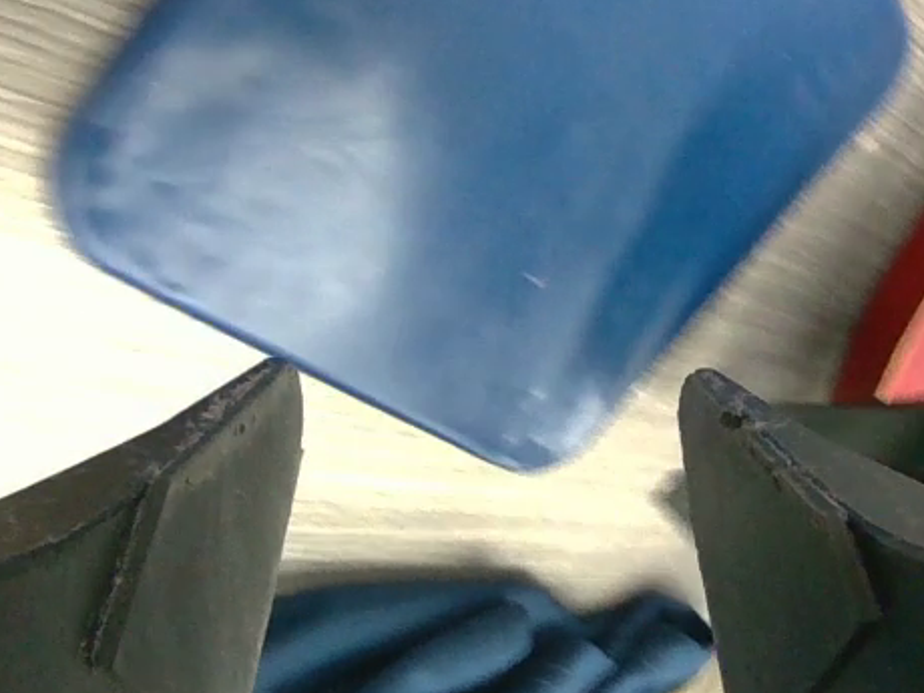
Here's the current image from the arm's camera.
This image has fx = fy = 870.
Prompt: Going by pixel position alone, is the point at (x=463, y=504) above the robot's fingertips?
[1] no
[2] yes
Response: 1

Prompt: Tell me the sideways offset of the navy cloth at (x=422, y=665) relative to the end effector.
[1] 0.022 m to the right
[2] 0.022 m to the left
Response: 2

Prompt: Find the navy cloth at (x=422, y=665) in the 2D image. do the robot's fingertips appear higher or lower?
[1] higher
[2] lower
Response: 1

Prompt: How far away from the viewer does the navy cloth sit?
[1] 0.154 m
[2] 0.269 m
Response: 2

